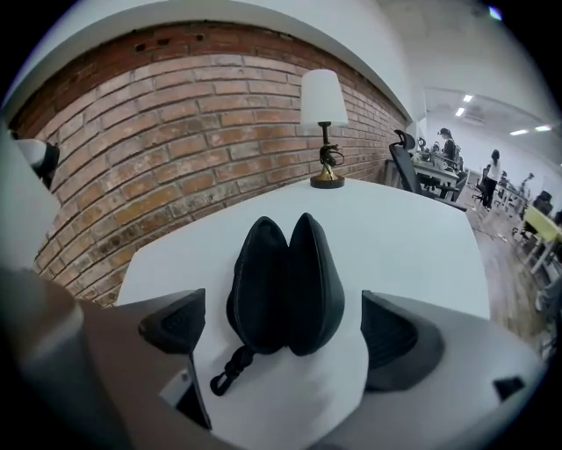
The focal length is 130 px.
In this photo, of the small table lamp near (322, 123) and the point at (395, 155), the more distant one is the point at (395, 155).
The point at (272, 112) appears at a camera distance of 405 mm.
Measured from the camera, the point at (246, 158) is 428 mm away.
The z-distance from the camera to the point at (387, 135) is 1033 mm.
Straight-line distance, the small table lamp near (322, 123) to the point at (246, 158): 275 mm.
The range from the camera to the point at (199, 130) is 311 mm.
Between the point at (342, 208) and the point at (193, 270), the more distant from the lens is the point at (342, 208).
